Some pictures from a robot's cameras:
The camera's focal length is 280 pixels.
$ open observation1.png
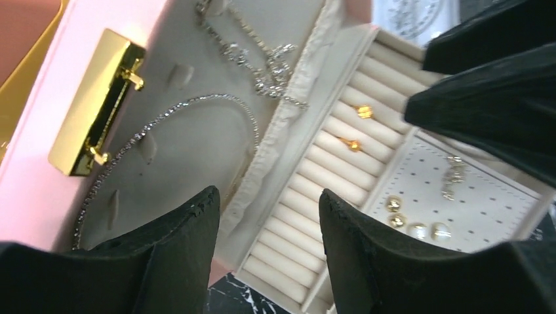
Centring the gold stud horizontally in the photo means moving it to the left.
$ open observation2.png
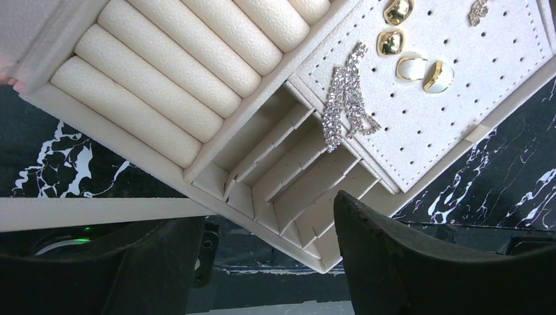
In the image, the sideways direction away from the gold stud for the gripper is left.
